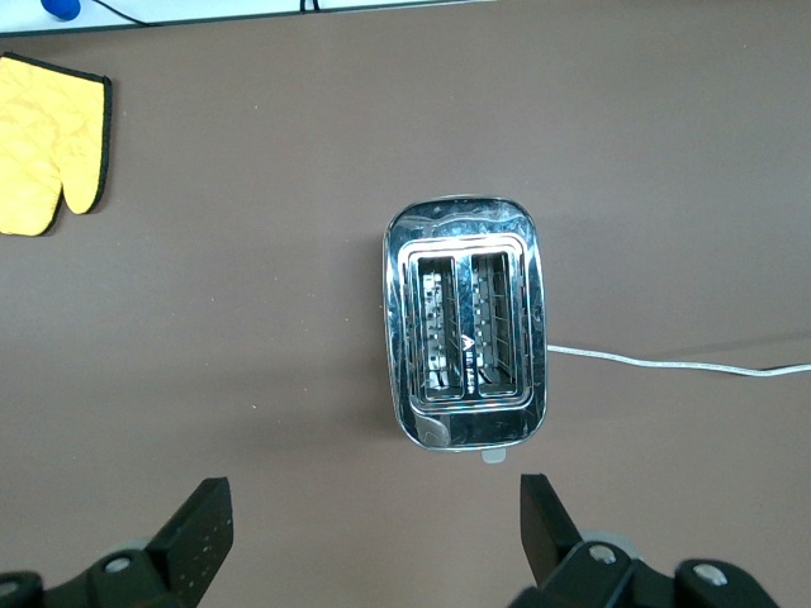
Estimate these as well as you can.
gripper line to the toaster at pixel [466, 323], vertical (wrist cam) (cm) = 0.7 up
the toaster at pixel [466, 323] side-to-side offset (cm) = 7.0 to the right
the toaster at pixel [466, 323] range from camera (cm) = 47.3
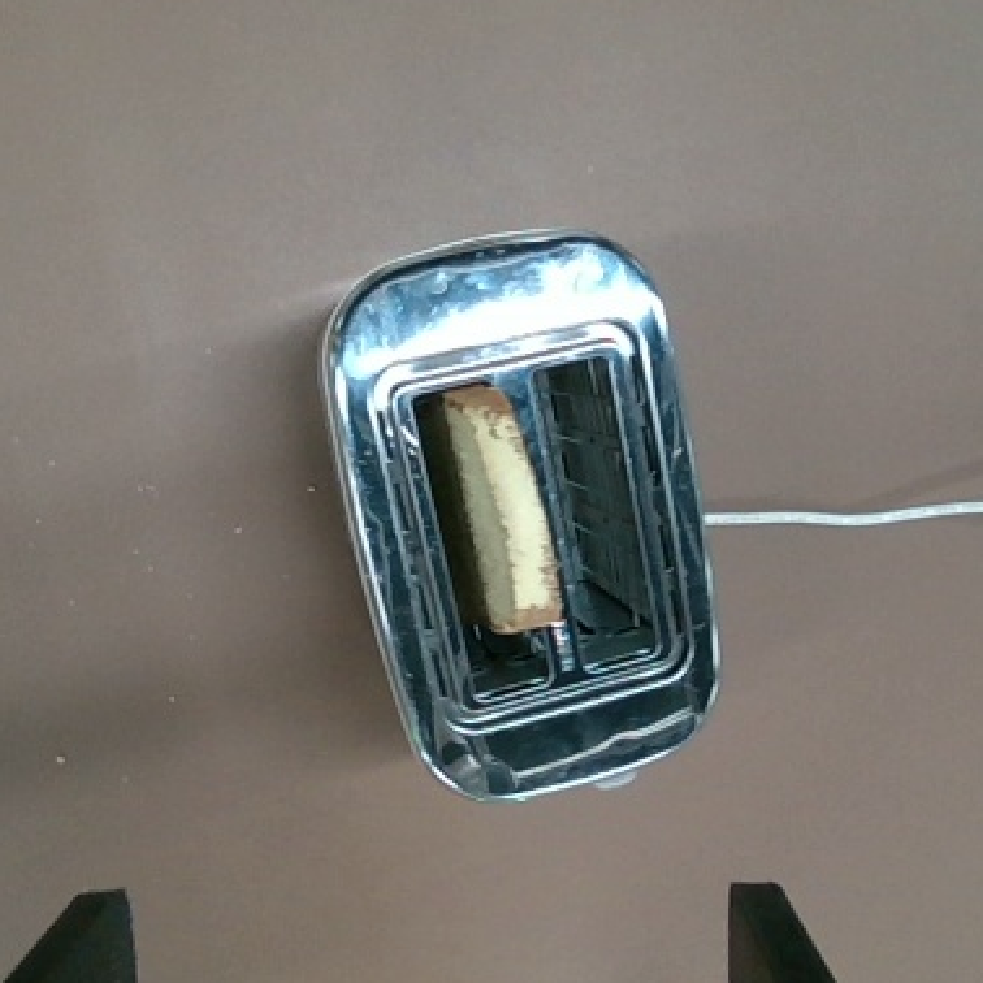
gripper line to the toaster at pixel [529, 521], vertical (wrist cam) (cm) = 3.9 up
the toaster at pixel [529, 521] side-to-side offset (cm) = 2.4 to the right
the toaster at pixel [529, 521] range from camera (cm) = 39.5
